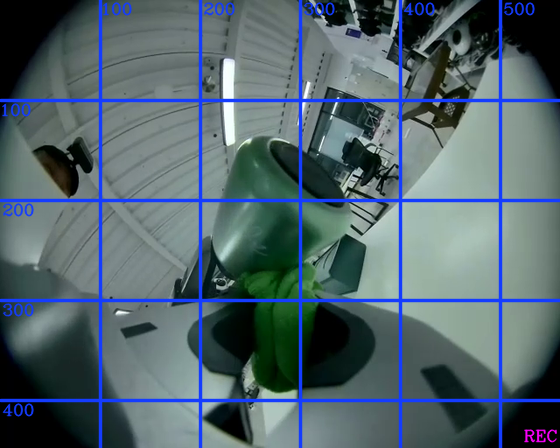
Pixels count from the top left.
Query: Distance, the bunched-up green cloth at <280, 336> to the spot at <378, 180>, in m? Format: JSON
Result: {"answer_m": 3.35}
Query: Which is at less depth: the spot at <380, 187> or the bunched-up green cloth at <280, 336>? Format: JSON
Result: {"answer": "bunched-up green cloth at <280, 336>"}
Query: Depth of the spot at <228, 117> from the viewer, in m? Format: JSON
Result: {"answer_m": 1.41}
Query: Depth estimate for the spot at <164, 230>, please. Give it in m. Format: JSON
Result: {"answer_m": 1.81}
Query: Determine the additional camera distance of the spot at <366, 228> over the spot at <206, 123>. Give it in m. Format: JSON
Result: {"answer_m": 0.64}
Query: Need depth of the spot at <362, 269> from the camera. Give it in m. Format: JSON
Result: {"answer_m": 0.30}
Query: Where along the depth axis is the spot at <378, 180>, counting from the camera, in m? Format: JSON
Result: {"answer_m": 2.47}
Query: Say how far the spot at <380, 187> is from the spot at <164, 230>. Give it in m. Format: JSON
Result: {"answer_m": 3.86}
